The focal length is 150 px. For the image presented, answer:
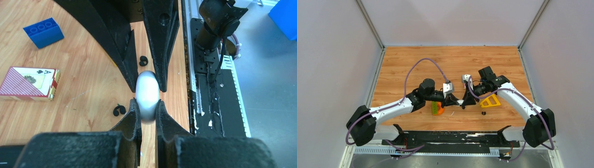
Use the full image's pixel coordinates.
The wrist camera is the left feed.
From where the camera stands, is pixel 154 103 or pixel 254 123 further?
pixel 254 123

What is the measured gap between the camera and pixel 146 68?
14.71 inches

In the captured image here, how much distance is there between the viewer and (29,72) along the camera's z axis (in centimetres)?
30.6

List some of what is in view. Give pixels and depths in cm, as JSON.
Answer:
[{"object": "blue brick", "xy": [43, 32], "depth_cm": 33.1}, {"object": "card box", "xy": [29, 84], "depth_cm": 29.6}, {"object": "white charging case", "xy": [147, 91], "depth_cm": 13.8}, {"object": "wood-grain table", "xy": [87, 80], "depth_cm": 33.9}]

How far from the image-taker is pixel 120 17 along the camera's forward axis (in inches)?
5.51

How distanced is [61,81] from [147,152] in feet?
0.777

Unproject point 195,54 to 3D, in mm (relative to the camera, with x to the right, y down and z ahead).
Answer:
(119, -84, 409)

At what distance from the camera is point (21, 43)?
35.6 cm

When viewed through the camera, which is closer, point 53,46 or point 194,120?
point 194,120

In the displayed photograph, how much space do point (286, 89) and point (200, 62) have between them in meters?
0.247

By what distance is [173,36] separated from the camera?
0.486 ft

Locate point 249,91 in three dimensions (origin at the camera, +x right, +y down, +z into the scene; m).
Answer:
(0.253, 0.017, 0.387)

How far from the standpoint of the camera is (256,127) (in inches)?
13.59

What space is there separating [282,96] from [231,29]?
238mm

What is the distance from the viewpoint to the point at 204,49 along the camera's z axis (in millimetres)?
411

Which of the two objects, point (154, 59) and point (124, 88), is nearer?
point (154, 59)

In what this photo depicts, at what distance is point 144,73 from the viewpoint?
0.488 ft

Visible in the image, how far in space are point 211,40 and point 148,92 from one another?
31.5cm
